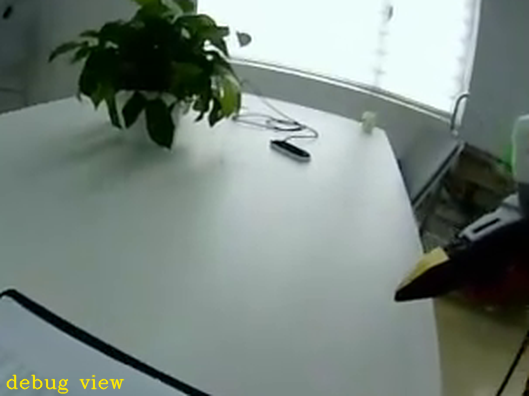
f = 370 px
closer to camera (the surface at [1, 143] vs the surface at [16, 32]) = surface at [1, 143]
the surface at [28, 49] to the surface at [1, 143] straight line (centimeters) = 245.8
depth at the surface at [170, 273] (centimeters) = 38.1
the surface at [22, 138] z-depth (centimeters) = 71.4
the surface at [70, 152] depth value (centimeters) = 67.1
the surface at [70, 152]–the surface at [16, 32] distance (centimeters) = 261.7
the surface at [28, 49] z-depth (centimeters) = 242.5
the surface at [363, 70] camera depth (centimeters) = 214.0
